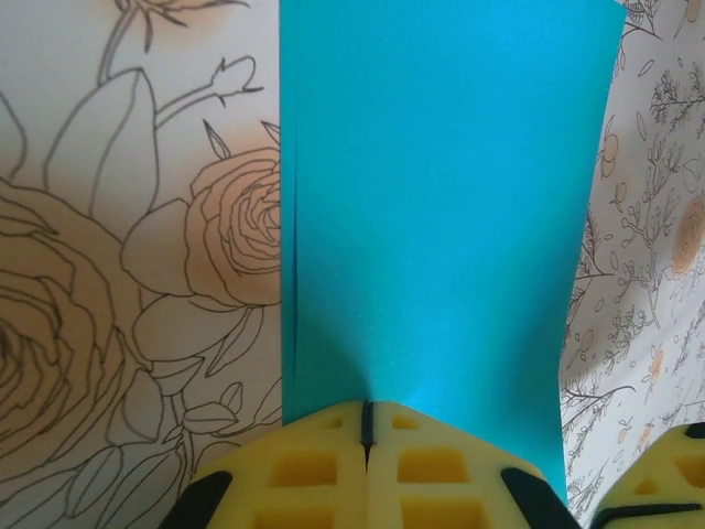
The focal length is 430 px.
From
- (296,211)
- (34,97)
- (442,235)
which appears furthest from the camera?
(442,235)

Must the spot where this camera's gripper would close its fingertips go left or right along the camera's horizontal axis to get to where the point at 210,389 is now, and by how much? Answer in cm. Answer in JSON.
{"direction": "left", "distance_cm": 2.6}

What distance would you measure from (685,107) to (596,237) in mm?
74

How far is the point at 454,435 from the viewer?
7.3 centimetres

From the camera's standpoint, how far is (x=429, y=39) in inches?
3.18

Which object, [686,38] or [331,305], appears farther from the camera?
[686,38]

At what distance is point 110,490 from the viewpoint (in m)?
0.064

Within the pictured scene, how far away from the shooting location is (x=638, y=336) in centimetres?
19.3

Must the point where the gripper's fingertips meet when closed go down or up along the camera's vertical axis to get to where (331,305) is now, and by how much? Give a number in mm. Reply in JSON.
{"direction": "up", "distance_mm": 27}

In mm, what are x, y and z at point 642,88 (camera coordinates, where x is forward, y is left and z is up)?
(140, -95, 58)

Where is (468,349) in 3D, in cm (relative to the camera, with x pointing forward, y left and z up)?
(11.2, -2.9, -2.2)

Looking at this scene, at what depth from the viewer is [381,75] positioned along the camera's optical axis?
0.076 meters

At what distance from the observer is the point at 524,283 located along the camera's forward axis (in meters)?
0.121

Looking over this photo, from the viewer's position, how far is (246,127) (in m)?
0.064

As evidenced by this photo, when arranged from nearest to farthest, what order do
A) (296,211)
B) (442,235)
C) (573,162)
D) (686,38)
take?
(296,211)
(442,235)
(573,162)
(686,38)

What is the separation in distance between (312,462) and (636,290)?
0.165m

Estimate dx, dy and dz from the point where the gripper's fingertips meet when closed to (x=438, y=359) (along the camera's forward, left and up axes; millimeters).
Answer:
(12, -19, 11)

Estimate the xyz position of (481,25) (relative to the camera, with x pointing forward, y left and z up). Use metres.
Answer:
(0.088, -0.026, 0.049)

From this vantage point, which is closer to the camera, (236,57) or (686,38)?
(236,57)

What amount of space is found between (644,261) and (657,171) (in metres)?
0.037

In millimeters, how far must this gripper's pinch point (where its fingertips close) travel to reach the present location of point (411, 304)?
28

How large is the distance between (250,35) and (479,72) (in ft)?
0.169

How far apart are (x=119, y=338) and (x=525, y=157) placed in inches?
3.84

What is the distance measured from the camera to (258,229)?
0.069 metres

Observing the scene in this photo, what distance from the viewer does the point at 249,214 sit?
68 millimetres

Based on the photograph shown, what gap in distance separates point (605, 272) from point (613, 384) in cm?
6.3
